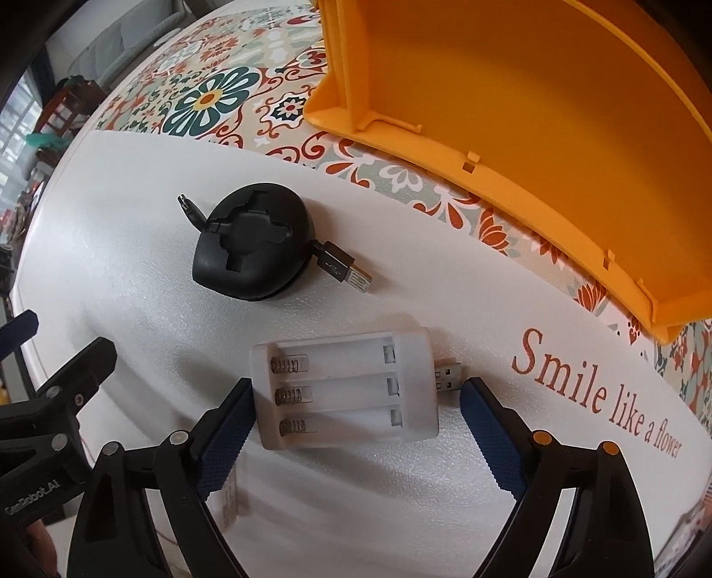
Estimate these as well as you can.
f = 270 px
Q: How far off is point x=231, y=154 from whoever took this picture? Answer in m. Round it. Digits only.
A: 0.14
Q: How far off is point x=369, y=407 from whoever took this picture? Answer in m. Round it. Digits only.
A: 0.11
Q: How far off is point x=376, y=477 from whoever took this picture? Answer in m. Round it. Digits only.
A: 0.11
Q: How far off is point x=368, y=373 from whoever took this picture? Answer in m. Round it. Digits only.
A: 0.11
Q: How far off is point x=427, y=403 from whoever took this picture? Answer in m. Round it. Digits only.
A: 0.10
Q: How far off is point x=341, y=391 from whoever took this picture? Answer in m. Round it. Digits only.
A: 0.11
